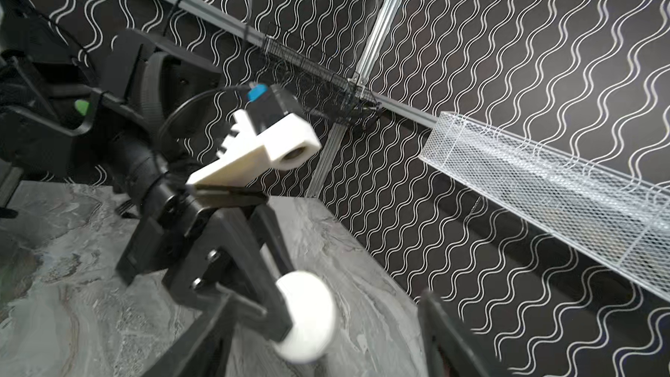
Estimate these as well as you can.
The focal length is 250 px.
The marble seen at (x=75, y=331) — depth? [millimeters]
291
how far left-right is the marble seen at (x=75, y=331) relative to the hand
[millimeters]
292 left
Up or down, and how much, to bring the fingers in line with the marble seen at (x=75, y=331) in the wrist camera picture? [millimeters]
207 down
